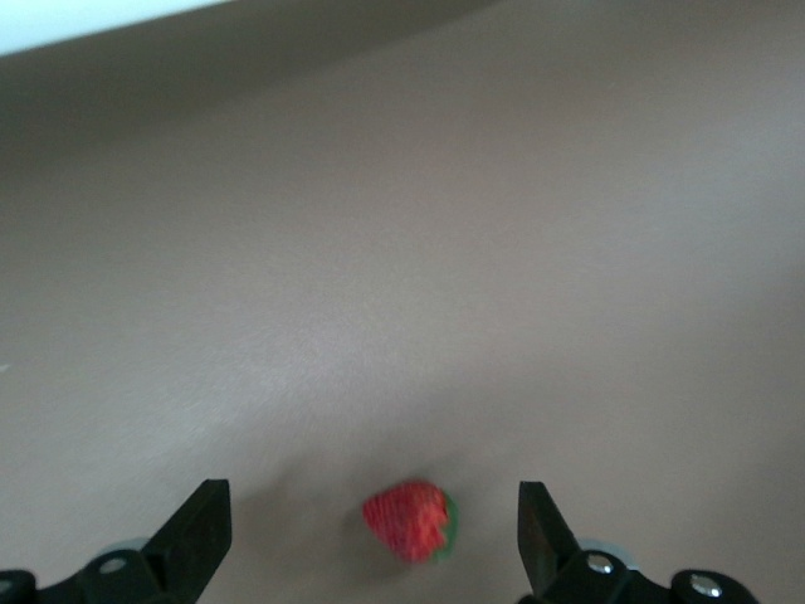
<question>How far does the arm still need to advance before the fingertips are even with the strawberry? No need to be exact. Answer in a sentence.</question>
<answer>Only counting the approach direction, the strawberry is forward of the fingertip plane by 4 cm.</answer>
<question>Is the strawberry sitting left or right of the fingertips? Answer in a sentence.</question>
<answer>From the hand's current position, the strawberry is to the right.</answer>
<question>How much higher or lower than the tool line is the strawberry, as seen by the wrist camera? No need to be exact. Answer in a sentence.</question>
<answer>The TCP, moving up or down in the tool frame to center on the strawberry, needs to go 3 cm down.</answer>
